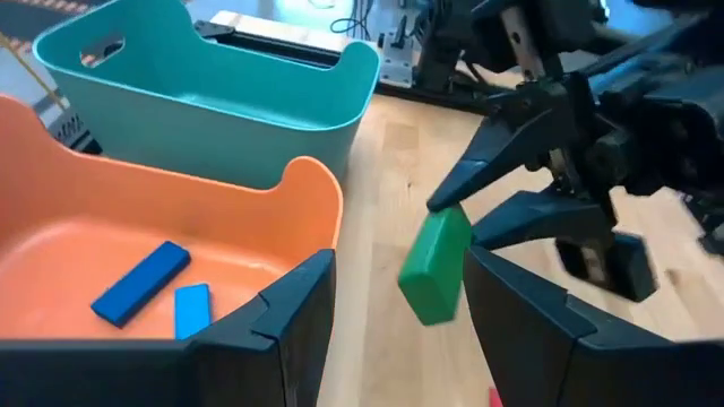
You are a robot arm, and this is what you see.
To reach the green bar, the blue bar block seen at <121, 301> would have to move horizontally in the image, toward the right.
toward the blue bar block seen at <121, 301>, the camera-relative depth direction for the green bar: farther
the orange bin seen at <94, 208> is the destination; in depth from the camera, the green bar goes farther
In the photo, the green bar appears, relative to the orange bin seen at <94, 208>, more to the right.
